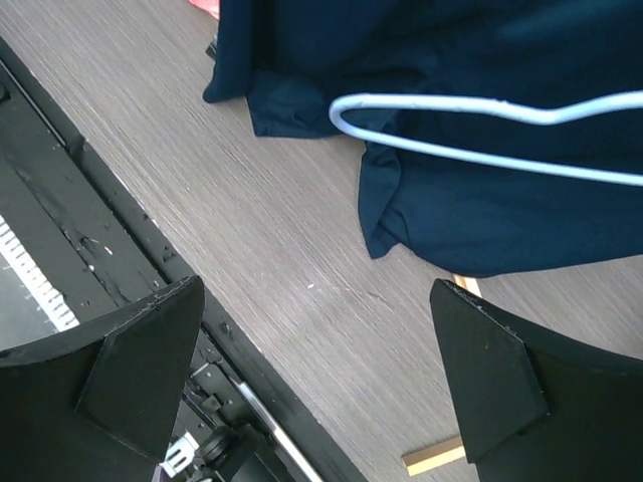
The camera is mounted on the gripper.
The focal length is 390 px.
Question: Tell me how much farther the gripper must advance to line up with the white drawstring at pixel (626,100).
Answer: 11.5 cm

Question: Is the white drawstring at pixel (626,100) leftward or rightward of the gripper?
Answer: Right

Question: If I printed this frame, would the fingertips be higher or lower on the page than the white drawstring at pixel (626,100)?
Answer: Lower

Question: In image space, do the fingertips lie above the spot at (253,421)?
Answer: Yes

